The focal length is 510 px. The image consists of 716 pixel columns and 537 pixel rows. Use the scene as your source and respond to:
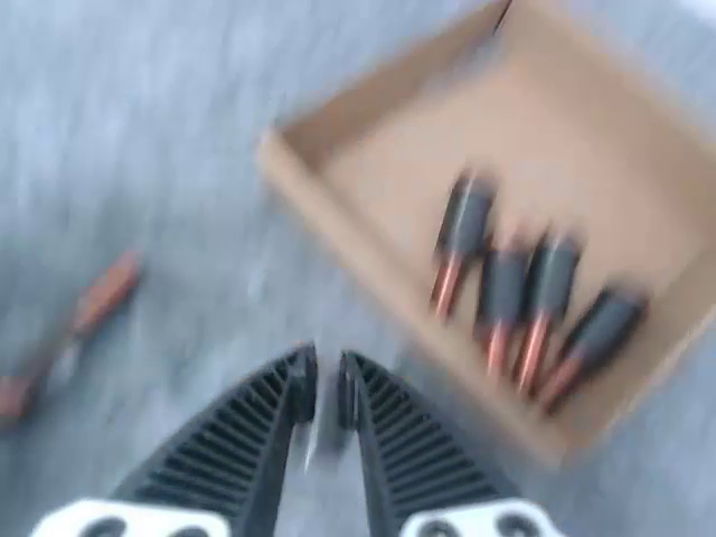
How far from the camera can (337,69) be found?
234mm

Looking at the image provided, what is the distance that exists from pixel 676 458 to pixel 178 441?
0.199 meters

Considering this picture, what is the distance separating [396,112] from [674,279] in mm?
138

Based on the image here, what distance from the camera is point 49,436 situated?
18.9cm

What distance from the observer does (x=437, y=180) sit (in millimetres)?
220

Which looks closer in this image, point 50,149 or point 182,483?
point 182,483

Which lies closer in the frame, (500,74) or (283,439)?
(283,439)

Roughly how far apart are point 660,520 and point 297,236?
18.1 cm

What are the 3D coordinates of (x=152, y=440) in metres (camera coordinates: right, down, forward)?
(-0.075, 0.065, 0.190)

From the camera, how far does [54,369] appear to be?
0.637 feet

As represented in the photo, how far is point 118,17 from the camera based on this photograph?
0.240 m

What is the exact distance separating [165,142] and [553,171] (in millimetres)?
171

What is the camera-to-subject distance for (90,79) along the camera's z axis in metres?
0.231

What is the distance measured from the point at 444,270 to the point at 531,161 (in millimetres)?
69

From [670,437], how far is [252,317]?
0.174 metres

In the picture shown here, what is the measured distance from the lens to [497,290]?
0.631 ft

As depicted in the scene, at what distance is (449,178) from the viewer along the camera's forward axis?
0.220 meters

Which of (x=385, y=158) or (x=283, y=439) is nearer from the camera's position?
(x=283, y=439)

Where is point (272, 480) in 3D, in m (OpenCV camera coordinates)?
(-0.015, 0.041, 0.096)

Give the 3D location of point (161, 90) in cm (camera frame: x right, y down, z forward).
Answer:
(-8.6, -7.9, 22.9)

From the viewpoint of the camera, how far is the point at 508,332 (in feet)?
0.622
